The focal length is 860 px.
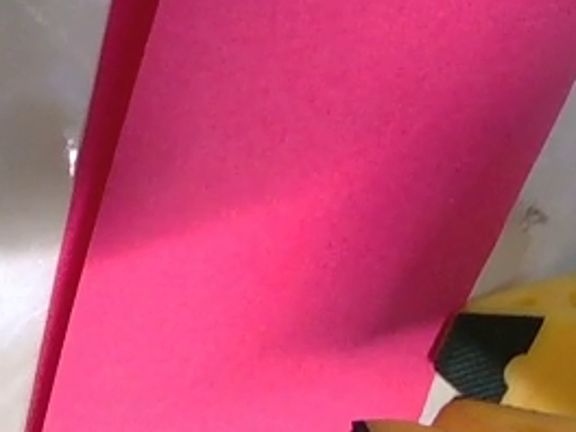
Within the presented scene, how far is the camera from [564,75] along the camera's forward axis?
0.158m

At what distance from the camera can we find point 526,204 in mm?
174

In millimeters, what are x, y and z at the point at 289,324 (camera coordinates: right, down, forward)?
(0, 17, 137)

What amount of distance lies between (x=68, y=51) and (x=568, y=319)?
11.7 centimetres

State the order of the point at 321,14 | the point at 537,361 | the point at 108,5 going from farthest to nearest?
the point at 537,361
the point at 321,14
the point at 108,5

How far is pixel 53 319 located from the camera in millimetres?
103

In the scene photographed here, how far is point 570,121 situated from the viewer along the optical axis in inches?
6.67

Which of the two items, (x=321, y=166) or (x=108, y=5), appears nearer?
(x=108, y=5)

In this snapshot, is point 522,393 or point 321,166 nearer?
point 321,166

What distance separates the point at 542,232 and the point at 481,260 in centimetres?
2.1

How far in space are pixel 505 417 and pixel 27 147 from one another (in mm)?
86

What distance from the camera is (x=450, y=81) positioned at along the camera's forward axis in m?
0.135

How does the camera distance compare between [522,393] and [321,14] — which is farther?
[522,393]

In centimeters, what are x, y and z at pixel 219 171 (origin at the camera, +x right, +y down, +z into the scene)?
(-0.9, -0.6, 10.9)

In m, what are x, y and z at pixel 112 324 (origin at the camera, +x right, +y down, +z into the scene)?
(-0.023, 0.014, 0.110)

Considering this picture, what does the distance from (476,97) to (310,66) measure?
41 millimetres

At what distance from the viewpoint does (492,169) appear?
0.157 meters

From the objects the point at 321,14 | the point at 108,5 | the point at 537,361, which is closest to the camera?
the point at 108,5

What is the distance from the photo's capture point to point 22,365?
4.05 inches

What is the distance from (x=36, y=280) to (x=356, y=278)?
0.061 meters

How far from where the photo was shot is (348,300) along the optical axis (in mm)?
146

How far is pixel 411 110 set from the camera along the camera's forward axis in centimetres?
13.2

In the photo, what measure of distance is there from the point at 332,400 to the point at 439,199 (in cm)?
4.1
